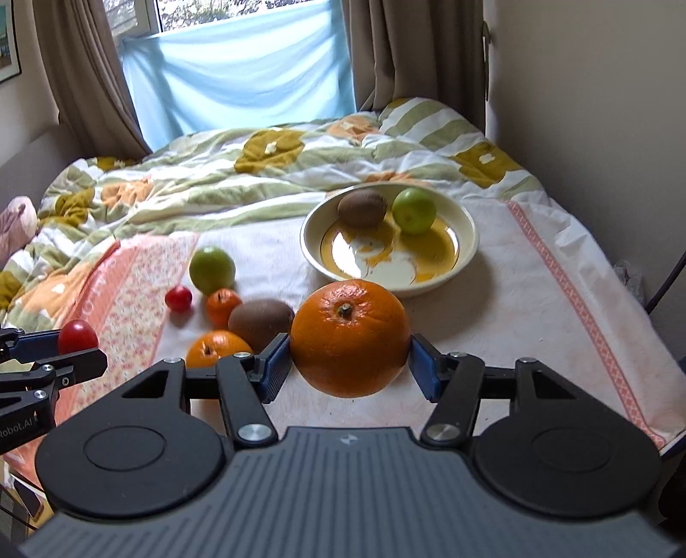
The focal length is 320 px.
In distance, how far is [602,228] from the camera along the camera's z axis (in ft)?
2.34

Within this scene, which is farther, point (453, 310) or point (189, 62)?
point (189, 62)

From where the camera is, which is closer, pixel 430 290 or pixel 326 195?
pixel 430 290

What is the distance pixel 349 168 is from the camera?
0.87 meters

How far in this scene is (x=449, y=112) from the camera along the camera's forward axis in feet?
3.37

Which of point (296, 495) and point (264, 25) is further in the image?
point (264, 25)

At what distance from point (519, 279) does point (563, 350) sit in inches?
3.87

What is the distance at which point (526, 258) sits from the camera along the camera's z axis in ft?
1.11

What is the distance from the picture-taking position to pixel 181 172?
101.2cm

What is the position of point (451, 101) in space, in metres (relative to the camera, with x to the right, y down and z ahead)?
(0.482, -0.747, 1.283)

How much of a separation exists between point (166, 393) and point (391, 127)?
1224mm

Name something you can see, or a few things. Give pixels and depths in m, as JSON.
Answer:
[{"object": "small red cherry tomato", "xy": [178, 298], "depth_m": 0.320}, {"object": "brown fuzzy kiwi", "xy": [261, 324], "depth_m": 0.270}, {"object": "small mandarin", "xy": [222, 305], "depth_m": 0.295}, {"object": "green apple", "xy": [212, 269], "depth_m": 0.322}, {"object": "cream shallow bowl", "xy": [465, 253], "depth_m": 0.322}]

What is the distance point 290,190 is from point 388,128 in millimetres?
539

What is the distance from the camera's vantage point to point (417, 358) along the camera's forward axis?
0.12 m

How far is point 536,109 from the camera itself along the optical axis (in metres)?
0.91

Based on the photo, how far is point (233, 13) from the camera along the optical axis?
3.618ft

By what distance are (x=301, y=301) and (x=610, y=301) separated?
13.02 inches

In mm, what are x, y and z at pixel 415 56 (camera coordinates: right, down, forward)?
(274, -831, 1068)
